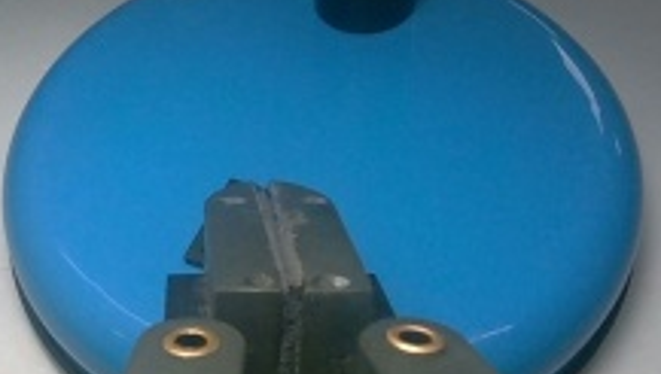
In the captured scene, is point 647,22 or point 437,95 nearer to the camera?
point 437,95

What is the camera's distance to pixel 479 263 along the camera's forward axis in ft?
0.405

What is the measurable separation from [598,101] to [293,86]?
0.063 m

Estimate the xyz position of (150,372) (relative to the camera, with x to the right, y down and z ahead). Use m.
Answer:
(-0.018, 0.018, 0.063)

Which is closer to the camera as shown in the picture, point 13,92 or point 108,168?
point 108,168

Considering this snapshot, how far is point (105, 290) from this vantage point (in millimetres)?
114

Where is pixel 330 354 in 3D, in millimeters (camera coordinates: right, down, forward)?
(0, 21, 81)

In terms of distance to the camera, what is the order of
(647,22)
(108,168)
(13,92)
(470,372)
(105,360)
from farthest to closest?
(647,22) > (13,92) > (108,168) > (105,360) > (470,372)

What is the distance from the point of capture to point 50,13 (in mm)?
202

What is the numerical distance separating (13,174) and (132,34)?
47mm

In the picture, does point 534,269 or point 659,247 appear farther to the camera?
point 659,247

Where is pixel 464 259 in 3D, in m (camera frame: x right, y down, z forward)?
(0.023, 0.013, 0.124)

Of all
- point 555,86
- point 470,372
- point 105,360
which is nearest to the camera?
point 470,372

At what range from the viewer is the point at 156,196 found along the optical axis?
0.127 metres

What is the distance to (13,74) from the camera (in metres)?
0.184

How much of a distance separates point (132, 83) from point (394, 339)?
0.099 m

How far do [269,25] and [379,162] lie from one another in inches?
1.90

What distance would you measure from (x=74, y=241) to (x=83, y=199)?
10mm

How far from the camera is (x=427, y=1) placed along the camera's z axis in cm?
16.9

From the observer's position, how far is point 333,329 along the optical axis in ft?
0.265

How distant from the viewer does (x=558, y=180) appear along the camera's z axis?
137 mm

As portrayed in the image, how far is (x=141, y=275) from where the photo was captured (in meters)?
0.116
